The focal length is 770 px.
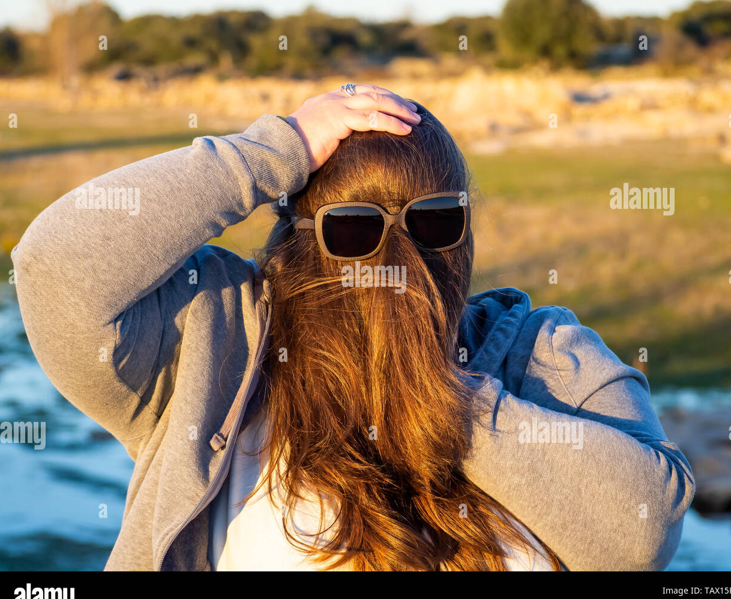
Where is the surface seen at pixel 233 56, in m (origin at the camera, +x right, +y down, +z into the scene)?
(-4.69, -8.64, 27.52)

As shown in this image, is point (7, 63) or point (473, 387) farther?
point (7, 63)

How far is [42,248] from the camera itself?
117 cm

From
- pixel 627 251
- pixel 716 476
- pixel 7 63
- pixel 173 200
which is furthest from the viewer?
pixel 7 63

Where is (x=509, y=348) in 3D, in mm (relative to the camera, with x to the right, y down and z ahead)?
(280, 95, 1495)

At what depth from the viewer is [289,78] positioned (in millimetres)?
23207

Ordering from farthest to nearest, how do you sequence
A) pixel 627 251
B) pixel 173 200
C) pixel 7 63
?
1. pixel 7 63
2. pixel 627 251
3. pixel 173 200

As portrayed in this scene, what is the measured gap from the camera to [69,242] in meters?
1.17

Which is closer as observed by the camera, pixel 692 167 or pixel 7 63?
pixel 692 167

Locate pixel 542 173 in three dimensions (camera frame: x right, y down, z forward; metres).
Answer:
(2.52, -1.78, 10.92)

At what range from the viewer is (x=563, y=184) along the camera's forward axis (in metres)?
10.3

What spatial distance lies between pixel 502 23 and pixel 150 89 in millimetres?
10422

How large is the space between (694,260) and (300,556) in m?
6.89

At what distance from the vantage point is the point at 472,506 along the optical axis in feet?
4.34

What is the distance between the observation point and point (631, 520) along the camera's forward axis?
126 cm

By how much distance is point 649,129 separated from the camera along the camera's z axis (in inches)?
498

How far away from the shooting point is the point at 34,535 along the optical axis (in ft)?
11.2

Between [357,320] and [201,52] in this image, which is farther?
[201,52]

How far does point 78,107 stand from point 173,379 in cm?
1972

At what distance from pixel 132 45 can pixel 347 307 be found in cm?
3058

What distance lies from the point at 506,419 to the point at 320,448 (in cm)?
32

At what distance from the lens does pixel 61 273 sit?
3.83ft

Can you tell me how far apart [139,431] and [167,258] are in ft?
1.08
